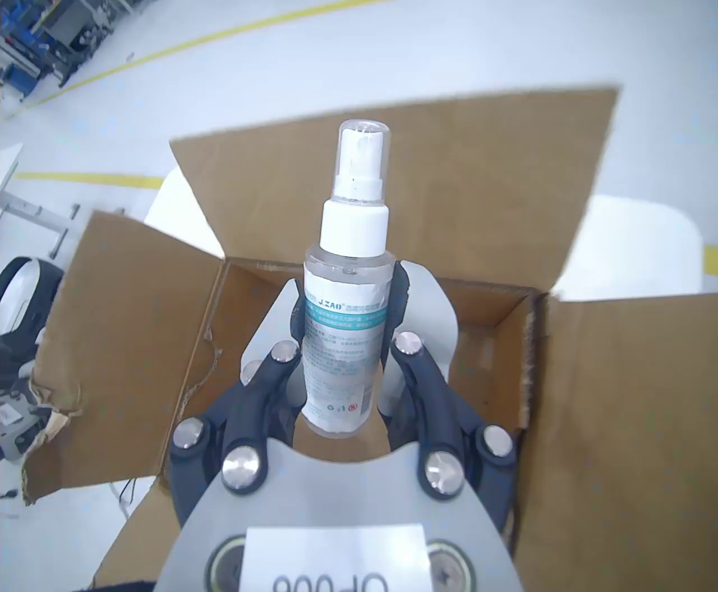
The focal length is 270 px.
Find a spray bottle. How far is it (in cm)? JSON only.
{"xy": [350, 266], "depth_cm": 10.1}
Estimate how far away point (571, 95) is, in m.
0.116
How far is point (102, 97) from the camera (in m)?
2.582
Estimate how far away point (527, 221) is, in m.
0.161
